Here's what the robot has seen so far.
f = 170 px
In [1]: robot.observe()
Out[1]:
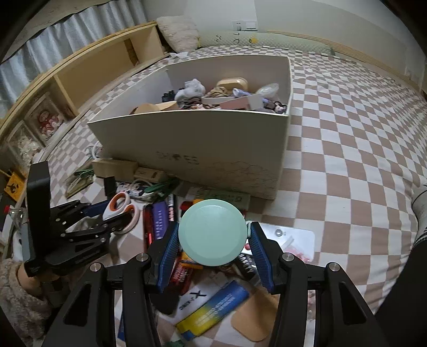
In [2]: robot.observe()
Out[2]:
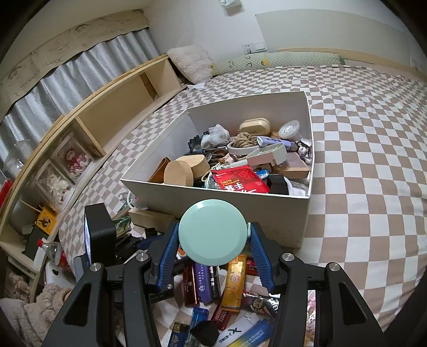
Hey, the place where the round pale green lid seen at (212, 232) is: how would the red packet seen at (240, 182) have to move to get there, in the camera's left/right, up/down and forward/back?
35 millimetres to the left, 36 millimetres down and 107 millimetres back
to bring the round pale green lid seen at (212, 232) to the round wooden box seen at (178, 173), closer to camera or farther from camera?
Farther
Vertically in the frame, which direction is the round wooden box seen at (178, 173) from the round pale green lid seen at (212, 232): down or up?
Up
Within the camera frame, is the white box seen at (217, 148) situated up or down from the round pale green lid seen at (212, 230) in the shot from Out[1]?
Up
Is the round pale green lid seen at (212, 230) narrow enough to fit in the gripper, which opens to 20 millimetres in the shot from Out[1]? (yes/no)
No
